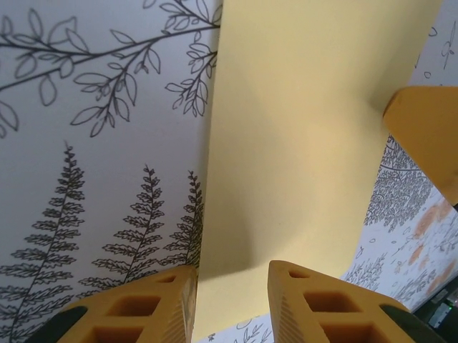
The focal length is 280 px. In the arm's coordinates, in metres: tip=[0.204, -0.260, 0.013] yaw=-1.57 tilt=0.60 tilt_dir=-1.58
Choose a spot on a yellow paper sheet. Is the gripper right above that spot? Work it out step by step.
Yellow paper sheet: at (310, 71)
Where the gripper would land: (221, 265)
Offset right in the picture ≈ 0.035 m
Offset up in the picture ≈ 0.061 m
Picture right, in the arm's axes = (cos(yaw), sin(yaw)) = (cos(-1.57), sin(-1.57)) = (0.001, -1.000)
Picture up, in the arm's axes = (-sin(yaw), cos(yaw)) = (1.000, 0.001)
Move = offset right * picture right + offset up * picture up = 0.035 * (0.001, -1.000) + 0.061 * (1.000, 0.001) = (0.061, -0.035) m
New position = tip + move = (0.204, -0.260) + (0.061, -0.035) = (0.265, -0.295) m
Length of the move = sqrt(0.061^2 + (-0.035)^2) = 0.070 m
Lined up (within 0.02 m)? 0.070 >= 0.02, so no
